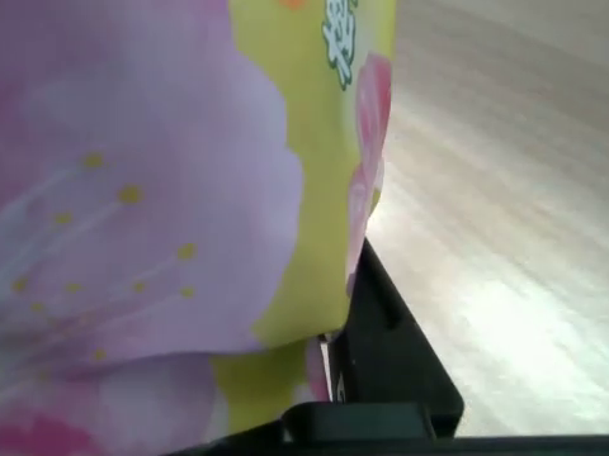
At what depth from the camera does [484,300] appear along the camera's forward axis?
254mm

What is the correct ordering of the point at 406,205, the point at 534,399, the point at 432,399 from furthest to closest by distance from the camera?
the point at 406,205
the point at 534,399
the point at 432,399

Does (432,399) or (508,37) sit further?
(508,37)

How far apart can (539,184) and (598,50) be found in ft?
0.38

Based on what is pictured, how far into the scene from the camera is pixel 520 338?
241mm

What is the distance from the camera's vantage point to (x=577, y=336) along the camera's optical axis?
0.24m

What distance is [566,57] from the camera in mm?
309

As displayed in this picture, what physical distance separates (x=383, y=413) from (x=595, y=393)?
0.709 ft

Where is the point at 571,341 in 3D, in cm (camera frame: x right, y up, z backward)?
(14.3, -6.1, -23.5)

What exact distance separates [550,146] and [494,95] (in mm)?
55

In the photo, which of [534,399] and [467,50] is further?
[467,50]

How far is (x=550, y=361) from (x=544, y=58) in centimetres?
21.4

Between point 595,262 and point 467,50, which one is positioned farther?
point 467,50

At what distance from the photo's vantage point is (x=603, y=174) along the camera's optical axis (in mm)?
268

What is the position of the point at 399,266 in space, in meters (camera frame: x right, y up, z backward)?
(0.060, -0.025, -0.274)

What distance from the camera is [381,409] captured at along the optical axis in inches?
2.59

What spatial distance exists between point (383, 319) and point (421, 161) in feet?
0.77

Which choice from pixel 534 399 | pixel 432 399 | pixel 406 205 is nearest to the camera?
pixel 432 399

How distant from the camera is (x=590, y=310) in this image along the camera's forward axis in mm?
239

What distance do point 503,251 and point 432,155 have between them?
0.271 ft

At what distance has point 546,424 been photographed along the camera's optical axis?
222 mm

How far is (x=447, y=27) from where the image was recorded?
349 millimetres

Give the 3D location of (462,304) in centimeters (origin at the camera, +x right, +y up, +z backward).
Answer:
(9.3, -4.6, -25.6)
